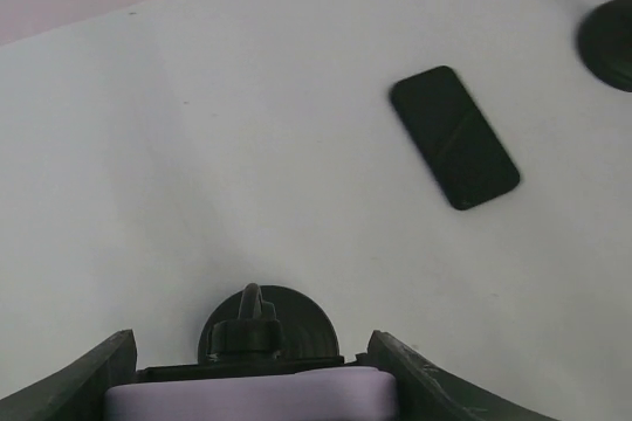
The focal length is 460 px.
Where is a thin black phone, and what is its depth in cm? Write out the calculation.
Pixel: (474, 170)
Edges: (418, 75), (491, 199)
Size in the image = √((491 - 418)² + (199 - 75)²) = 144 px
Physical size ≈ 15.1 cm
Distance = focal length · physical size / size in the image = 460 · 15.1 / 144 = 48.2 cm
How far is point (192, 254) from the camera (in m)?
0.427
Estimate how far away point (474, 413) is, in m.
0.080
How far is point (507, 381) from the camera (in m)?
0.401
